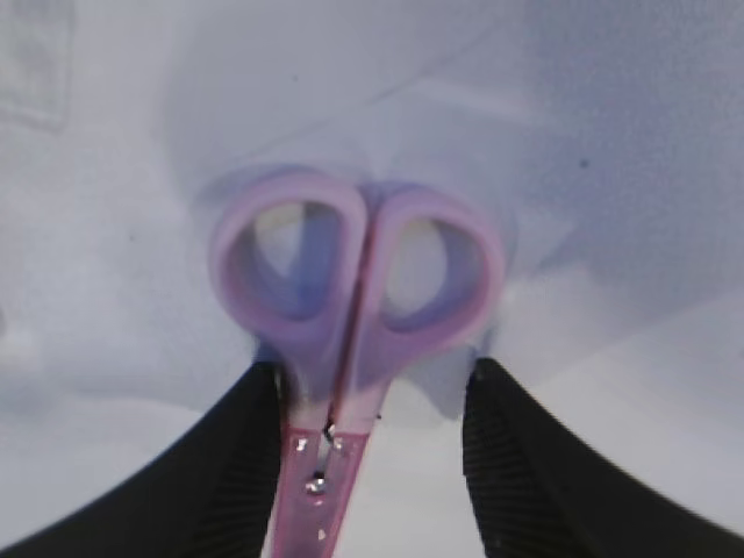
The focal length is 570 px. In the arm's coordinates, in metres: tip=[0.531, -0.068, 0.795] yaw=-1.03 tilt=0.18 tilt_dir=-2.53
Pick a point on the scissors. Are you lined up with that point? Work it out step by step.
Scissors: pixel (355, 292)
Where the gripper would land: (369, 376)
Error right in the picture ~ -0.003 m
Error up in the picture ~ 0.025 m
Picture right, in the arm's axes = (cos(yaw), sin(yaw)) = (cos(-1.03), sin(-1.03)) = (0.515, -0.857)
Picture up, in the arm's axes = (-sin(yaw), cos(yaw)) = (0.857, 0.515)
Move = error right * picture right + error up * picture up = -0.003 * (0.515, -0.857) + 0.025 * (0.857, 0.515) = (0.020, 0.015) m
Goal = tip + move = (0.531, -0.068) + (0.020, 0.015) = (0.551, -0.053) m
Length of the move = sqrt(0.020**2 + 0.015**2) = 0.025 m
Lined up (within 0.02 m)? 0.025 >= 0.02, so no
